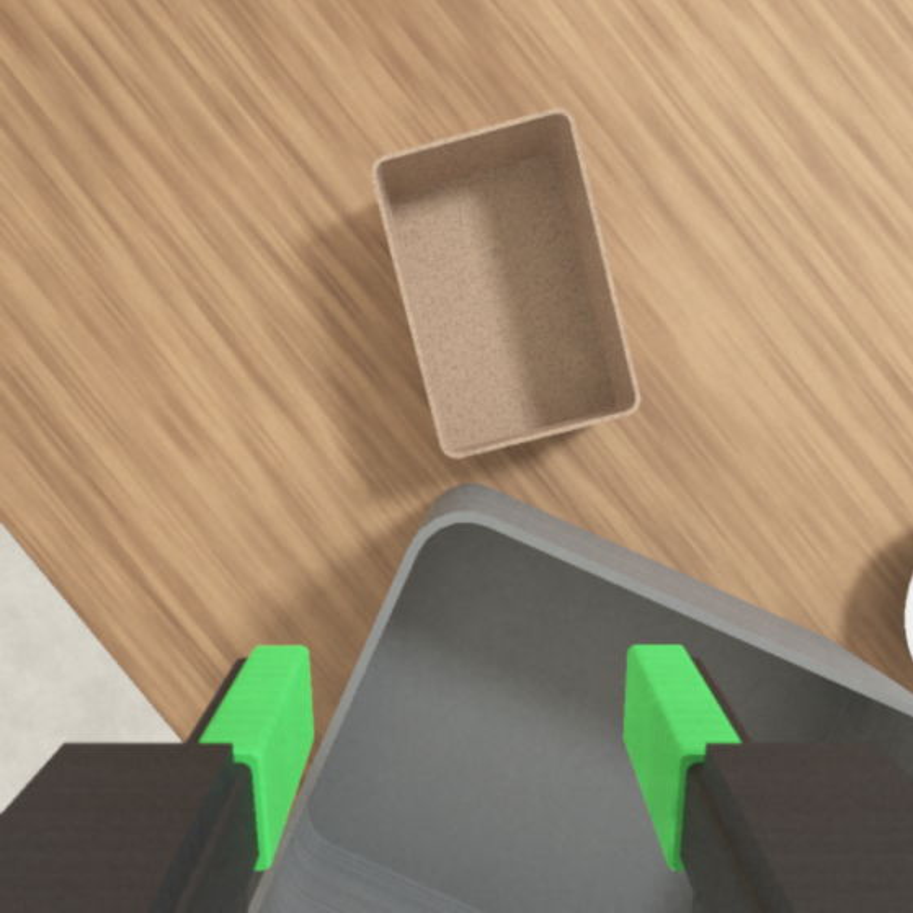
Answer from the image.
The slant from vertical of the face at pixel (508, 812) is 90°.
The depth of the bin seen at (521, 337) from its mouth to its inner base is 0.04 metres.
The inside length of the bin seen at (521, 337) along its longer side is 0.10 metres.
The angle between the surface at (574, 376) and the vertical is 90°.
